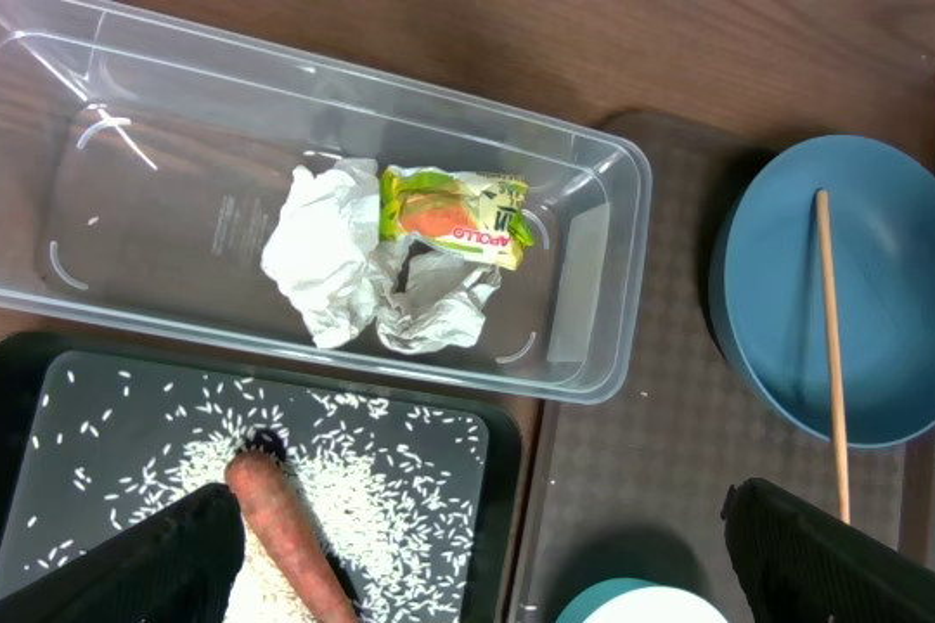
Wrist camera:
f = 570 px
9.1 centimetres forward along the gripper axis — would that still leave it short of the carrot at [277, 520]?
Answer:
yes
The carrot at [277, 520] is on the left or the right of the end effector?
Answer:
For the carrot at [277, 520], it's left.
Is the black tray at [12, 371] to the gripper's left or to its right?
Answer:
Confirmed: left.
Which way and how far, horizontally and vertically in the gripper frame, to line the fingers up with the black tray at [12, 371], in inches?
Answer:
Move the gripper 9.5 inches to the left and 3.2 inches down.
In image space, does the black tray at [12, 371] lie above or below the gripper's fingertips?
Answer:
The black tray at [12, 371] appears above the gripper's fingertips in the picture.
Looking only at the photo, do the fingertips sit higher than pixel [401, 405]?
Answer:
No.
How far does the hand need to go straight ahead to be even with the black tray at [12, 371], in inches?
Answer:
Roughly 6.8 inches.
